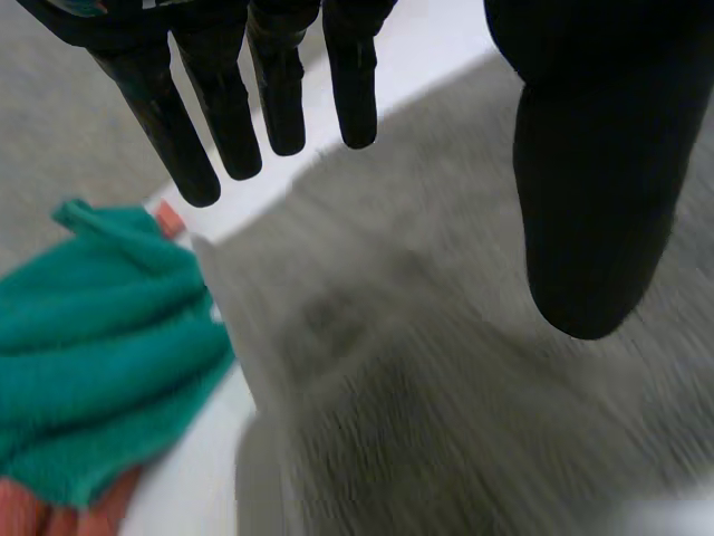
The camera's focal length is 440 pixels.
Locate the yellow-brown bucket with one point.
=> I can't tell, because I don't see any yellow-brown bucket.
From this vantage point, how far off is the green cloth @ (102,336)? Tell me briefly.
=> About 0.262m from the camera.
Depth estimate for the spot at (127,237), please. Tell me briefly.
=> That's 0.333m.
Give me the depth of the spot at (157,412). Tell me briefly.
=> Approximately 0.229m.
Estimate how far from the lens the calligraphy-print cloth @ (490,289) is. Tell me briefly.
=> I don't see the calligraphy-print cloth anywhere in the frame.
